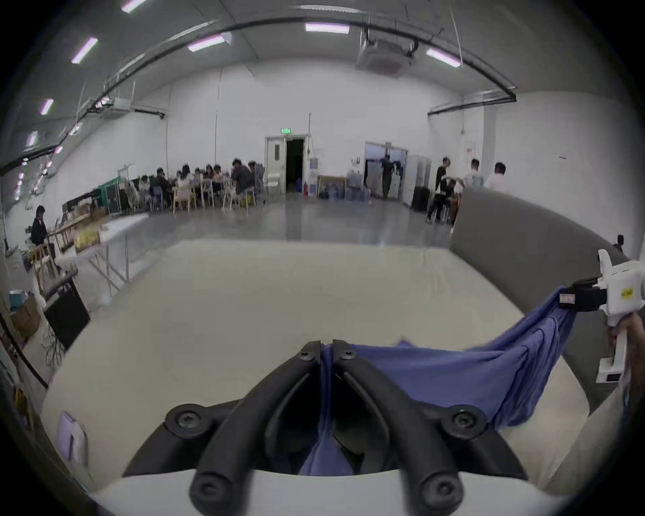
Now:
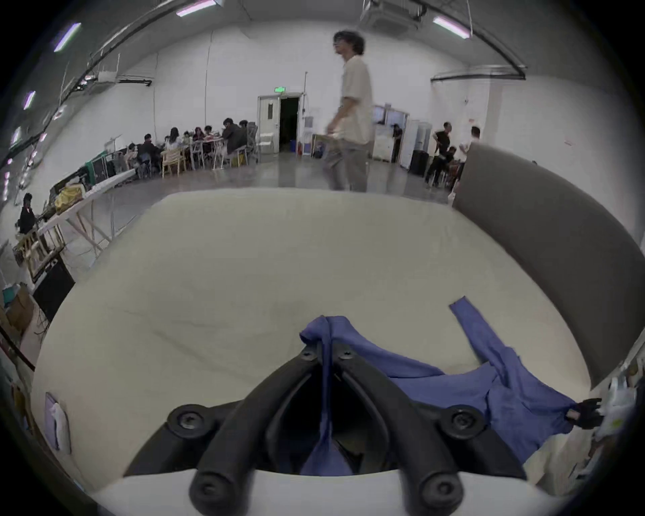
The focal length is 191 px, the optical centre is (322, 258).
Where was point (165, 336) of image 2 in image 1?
[184, 382]
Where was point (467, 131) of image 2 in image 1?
[466, 162]
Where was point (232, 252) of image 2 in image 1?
[240, 310]
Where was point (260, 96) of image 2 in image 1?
[267, 137]
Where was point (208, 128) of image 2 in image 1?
[217, 167]
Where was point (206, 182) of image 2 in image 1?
[215, 220]
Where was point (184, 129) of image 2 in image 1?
[195, 166]
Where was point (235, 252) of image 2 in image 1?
[243, 311]
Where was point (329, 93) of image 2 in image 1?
[332, 134]
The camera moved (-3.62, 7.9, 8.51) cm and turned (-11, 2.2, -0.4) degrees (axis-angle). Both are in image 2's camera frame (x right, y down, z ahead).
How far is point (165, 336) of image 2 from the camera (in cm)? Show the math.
Match in image 1: (184, 382)
Lens distortion: too large to triangulate
Depth ≈ 29.0 cm
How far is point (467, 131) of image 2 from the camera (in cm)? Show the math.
Match in image 1: (466, 162)
Lens distortion: too large to triangulate
Depth ≈ 495.4 cm
